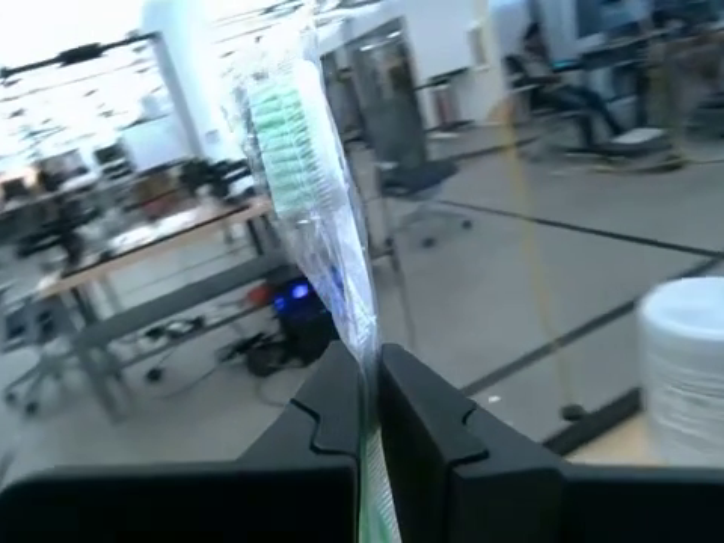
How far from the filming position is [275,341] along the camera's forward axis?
277.0 centimetres

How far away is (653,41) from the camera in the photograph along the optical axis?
4070 mm

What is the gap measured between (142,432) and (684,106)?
474.1 centimetres

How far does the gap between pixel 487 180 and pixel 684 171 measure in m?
1.579

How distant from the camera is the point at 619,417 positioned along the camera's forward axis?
59.7 centimetres

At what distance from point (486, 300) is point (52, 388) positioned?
285.4 cm

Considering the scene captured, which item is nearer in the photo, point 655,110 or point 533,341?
point 533,341

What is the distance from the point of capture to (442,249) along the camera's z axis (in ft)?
11.832

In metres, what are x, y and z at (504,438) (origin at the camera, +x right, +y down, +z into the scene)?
(0.019, 0.022, 0.066)

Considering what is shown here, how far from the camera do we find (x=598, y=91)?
4.453 meters

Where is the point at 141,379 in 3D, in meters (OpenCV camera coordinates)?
(-1.379, 0.672, 2.933)

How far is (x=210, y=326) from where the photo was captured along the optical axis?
277.1 centimetres

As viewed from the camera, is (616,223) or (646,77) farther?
(646,77)

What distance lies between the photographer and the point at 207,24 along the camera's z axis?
11.524ft

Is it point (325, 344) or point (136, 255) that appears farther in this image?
point (325, 344)

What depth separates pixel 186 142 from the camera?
3.694 metres

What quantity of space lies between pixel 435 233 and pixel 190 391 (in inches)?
87.21

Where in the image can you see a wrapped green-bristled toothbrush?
(308, 211)
